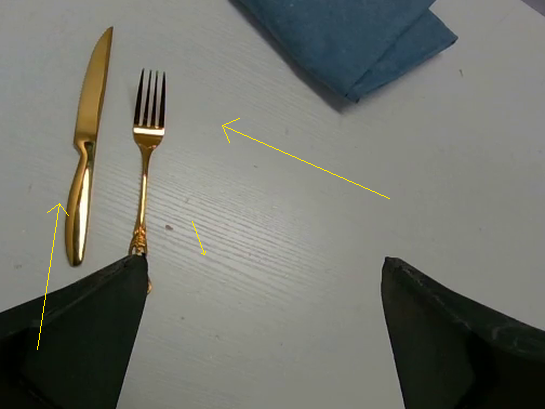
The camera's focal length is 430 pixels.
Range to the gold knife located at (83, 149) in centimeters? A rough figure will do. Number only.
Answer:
36
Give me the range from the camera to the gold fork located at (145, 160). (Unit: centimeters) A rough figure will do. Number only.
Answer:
38
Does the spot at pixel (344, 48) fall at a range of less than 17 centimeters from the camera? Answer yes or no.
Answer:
no
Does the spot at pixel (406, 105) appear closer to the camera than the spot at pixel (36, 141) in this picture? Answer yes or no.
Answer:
no
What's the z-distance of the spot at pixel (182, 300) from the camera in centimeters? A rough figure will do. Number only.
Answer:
37
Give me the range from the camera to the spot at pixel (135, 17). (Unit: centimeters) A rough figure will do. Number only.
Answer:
40
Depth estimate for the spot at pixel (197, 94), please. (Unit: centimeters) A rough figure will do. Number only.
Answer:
41
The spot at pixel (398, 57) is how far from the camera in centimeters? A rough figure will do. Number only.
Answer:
47
